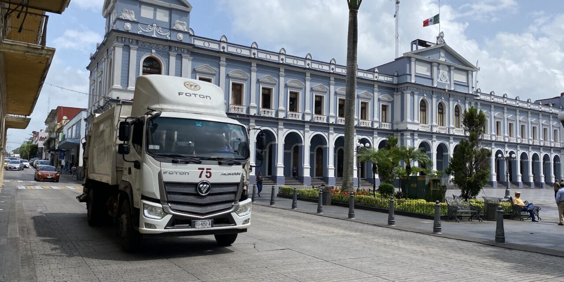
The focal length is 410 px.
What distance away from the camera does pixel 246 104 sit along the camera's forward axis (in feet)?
113

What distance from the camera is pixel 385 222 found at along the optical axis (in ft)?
44.9

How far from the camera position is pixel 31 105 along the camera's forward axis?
57.1 ft

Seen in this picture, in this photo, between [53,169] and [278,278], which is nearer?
[278,278]

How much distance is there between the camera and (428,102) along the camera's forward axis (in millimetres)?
43062

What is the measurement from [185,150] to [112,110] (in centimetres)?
281

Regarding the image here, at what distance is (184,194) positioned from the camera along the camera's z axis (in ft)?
23.1

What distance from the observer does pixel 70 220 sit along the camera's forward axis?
11656 millimetres

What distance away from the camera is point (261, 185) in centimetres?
2372

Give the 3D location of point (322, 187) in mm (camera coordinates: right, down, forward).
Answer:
(2103, 2448, 21500)

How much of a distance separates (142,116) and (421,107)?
3984 cm

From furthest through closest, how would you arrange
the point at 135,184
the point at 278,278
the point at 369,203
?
the point at 369,203, the point at 135,184, the point at 278,278

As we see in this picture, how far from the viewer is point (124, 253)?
7.58 m

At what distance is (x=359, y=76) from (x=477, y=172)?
2297 centimetres

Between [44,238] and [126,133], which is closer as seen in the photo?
[126,133]

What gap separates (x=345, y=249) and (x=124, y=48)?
25374 mm

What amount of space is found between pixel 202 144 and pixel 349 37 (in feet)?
49.3

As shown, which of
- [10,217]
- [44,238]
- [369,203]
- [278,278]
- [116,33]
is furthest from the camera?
[116,33]

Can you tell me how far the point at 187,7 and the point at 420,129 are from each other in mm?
25751

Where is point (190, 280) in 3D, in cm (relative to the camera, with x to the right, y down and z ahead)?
(-129, 197, 581)

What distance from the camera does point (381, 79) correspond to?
41.9 meters

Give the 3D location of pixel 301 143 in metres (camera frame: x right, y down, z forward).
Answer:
(1.76, 0.26, 36.97)

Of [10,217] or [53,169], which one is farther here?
[53,169]
